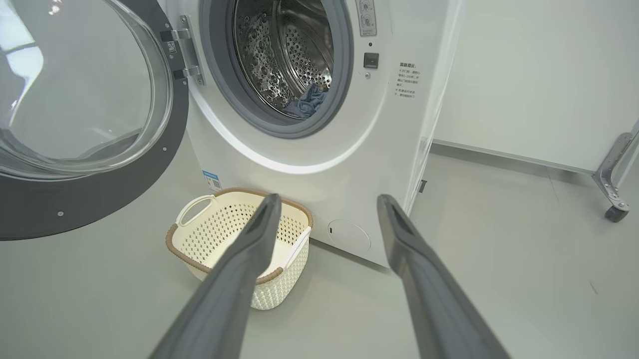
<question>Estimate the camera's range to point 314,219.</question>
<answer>633 millimetres</answer>
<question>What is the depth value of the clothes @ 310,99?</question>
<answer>630 millimetres</answer>
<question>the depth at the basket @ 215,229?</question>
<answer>678 millimetres</answer>
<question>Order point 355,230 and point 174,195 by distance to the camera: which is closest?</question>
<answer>point 355,230</answer>
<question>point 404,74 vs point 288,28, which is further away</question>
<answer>point 288,28</answer>
